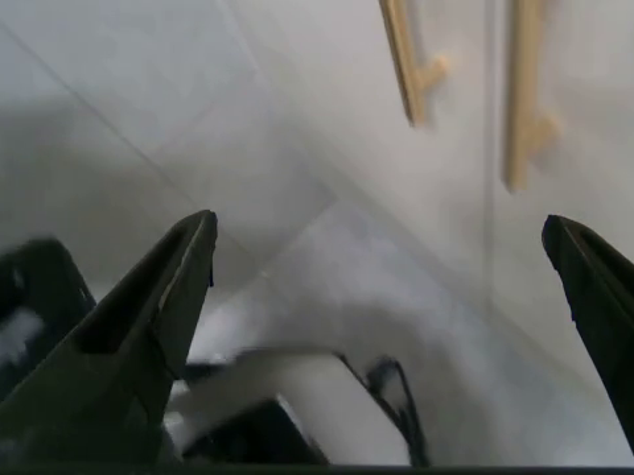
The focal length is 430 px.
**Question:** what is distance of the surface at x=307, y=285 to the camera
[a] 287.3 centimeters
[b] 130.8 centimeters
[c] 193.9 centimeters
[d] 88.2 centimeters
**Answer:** d

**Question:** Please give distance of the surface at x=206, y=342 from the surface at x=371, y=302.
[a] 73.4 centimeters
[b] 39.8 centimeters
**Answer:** b

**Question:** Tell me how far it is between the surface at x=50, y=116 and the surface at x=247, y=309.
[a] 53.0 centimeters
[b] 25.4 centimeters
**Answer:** a

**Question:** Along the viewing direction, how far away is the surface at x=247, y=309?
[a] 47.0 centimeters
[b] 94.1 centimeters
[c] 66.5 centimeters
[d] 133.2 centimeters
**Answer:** b

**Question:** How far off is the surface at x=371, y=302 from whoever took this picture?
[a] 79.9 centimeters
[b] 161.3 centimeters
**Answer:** a

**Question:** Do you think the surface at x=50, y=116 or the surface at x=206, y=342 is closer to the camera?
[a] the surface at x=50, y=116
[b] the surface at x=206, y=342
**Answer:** a

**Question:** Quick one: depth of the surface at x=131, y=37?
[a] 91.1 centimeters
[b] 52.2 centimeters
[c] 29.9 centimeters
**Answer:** b

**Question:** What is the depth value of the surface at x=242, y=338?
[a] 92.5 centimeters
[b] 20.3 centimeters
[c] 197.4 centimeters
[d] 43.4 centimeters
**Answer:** a

